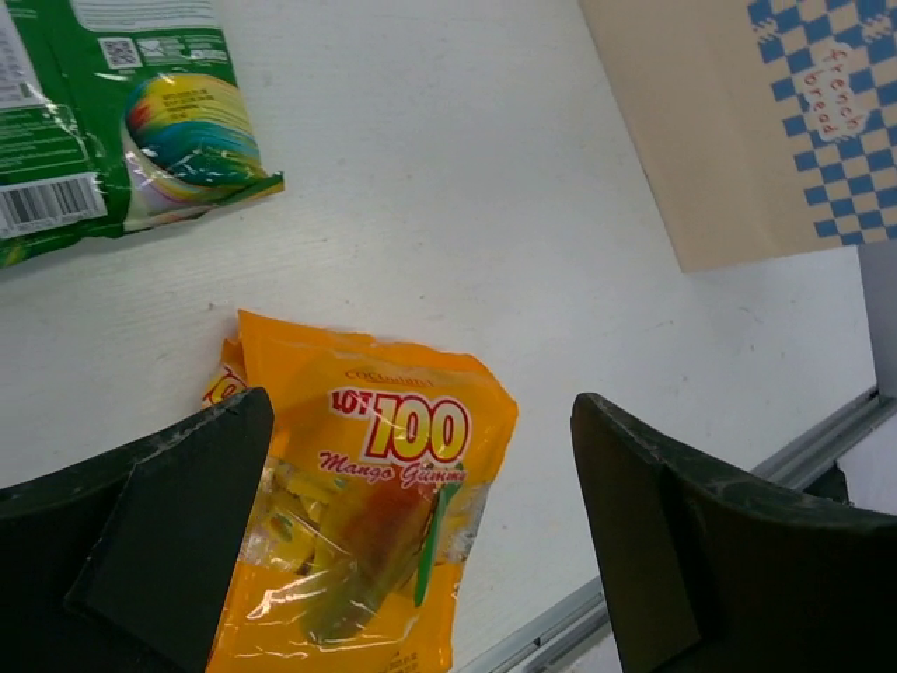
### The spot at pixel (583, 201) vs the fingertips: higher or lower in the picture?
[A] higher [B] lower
[A]

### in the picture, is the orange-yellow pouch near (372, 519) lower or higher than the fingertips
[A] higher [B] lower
[B]

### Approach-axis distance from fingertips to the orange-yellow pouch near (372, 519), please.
0.8 cm

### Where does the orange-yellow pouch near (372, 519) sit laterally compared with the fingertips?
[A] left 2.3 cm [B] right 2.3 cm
[A]

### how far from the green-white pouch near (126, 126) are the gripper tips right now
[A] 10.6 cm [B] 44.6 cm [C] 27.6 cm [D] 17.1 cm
[D]

